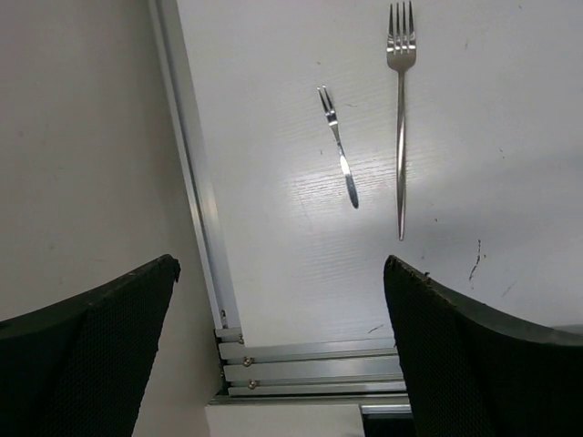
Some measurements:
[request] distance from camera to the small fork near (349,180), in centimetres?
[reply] 37
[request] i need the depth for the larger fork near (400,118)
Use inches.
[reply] 14
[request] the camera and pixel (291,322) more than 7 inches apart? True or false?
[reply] True.
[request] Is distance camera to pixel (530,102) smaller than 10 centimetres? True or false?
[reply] False.
